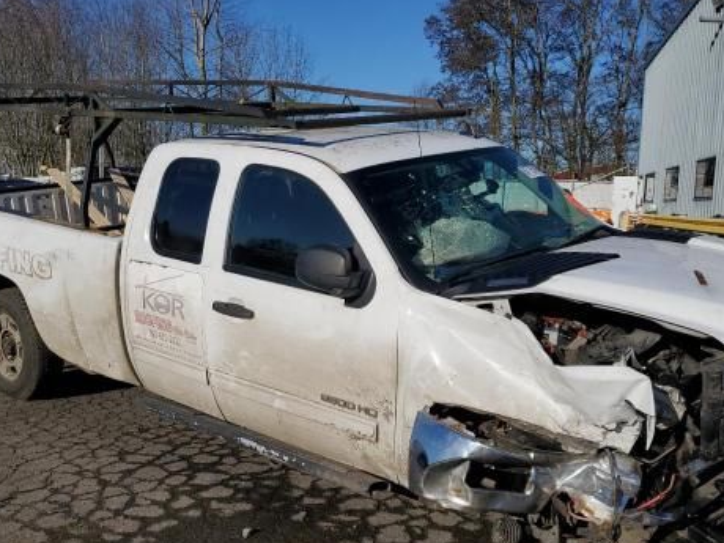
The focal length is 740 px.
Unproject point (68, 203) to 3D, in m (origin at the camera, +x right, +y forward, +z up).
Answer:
(-2.79, 7.27, 0.64)

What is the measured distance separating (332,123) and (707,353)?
2444 mm

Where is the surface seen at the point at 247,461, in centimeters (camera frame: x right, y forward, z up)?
(-71, 461, -119)

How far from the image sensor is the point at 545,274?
3.11m

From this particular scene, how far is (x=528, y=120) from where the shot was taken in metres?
39.5

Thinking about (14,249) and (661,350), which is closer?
(661,350)

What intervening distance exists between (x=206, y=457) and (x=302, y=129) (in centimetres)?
215

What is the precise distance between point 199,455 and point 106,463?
0.55m

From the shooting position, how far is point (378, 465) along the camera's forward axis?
3.40 m

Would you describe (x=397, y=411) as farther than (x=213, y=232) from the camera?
No

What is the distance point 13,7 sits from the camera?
22068 millimetres

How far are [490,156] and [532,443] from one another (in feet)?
6.95

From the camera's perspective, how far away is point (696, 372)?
2.91 m

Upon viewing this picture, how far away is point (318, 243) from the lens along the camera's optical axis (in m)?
3.69

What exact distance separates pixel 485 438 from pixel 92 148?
3.74 metres

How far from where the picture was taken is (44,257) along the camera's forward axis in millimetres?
5078

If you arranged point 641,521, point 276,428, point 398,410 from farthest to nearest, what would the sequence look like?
point 276,428, point 398,410, point 641,521

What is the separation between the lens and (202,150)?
14.3 ft

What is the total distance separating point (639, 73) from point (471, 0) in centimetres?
953

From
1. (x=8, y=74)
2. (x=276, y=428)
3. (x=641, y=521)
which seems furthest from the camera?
(x=8, y=74)

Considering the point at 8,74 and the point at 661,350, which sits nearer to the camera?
the point at 661,350

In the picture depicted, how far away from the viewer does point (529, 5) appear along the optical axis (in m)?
37.6

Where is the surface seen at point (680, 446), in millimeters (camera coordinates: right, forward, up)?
(1296, 2888, -709)
